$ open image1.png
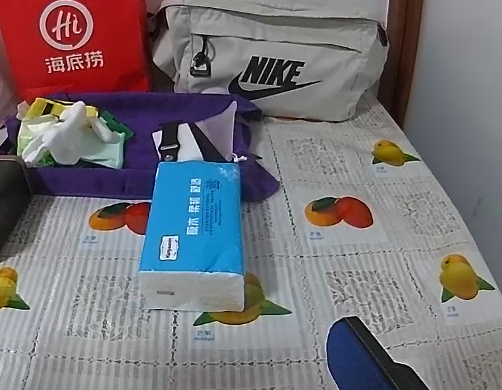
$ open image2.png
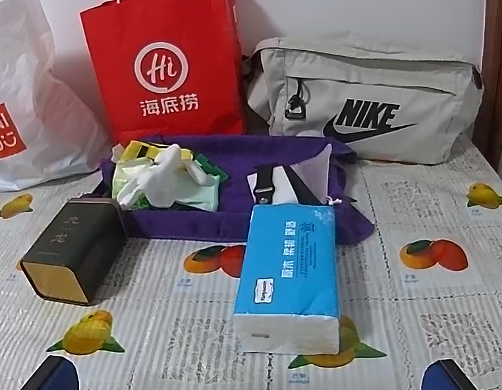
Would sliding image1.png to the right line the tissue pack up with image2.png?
yes
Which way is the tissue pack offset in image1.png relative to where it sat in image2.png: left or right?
left
